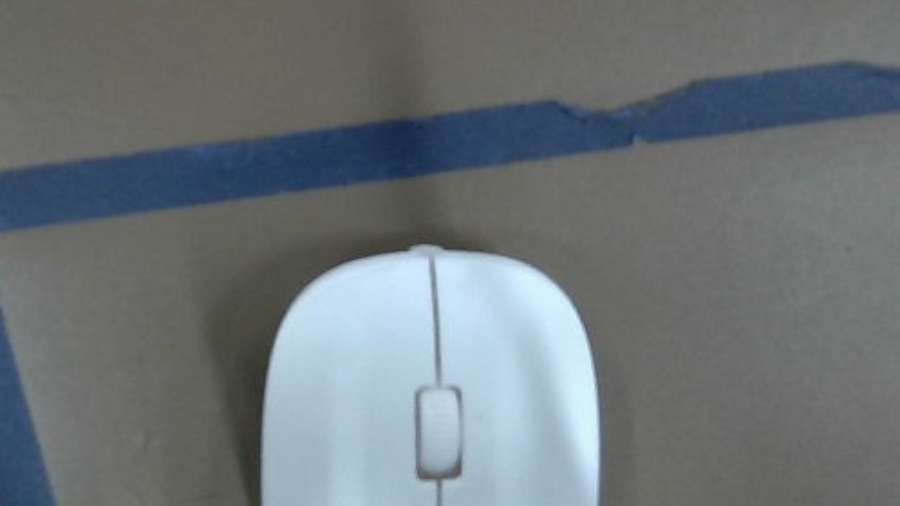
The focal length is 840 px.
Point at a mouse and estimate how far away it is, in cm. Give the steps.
Location: (431, 418)
Opposite edges: (262, 486), (597, 486)
Apparent size = 597 - 262 = 335 px
Physical size ≈ 5.7 cm
Distance = focal length × physical size / apparent size = 840 × 5.7 / 335 = 14.3 cm
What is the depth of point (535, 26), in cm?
13.8
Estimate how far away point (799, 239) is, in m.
0.156
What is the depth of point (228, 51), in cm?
13.3
